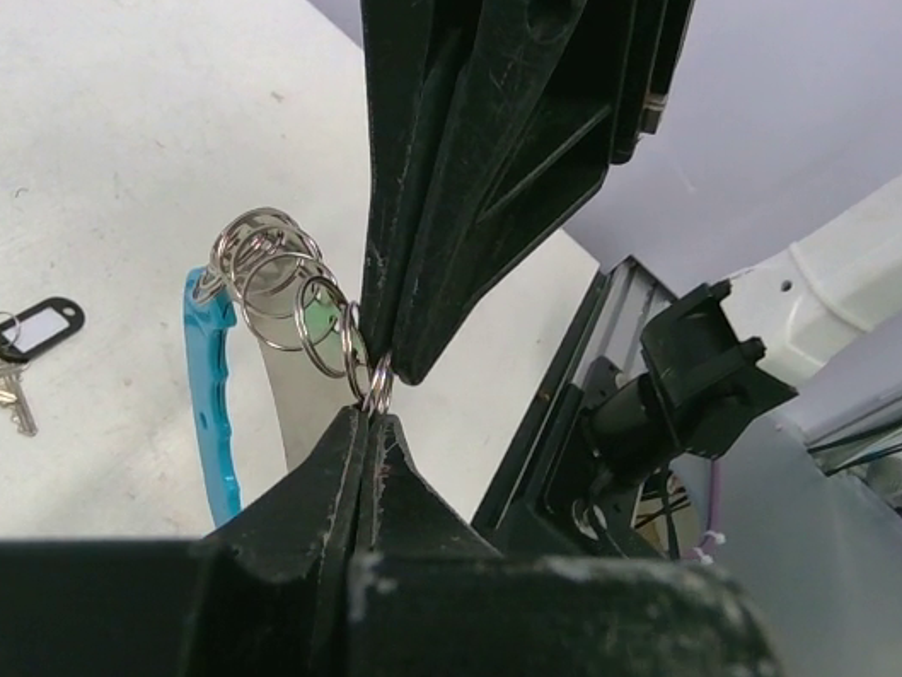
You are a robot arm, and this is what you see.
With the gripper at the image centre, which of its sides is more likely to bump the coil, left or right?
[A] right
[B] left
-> B
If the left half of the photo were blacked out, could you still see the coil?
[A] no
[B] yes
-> A
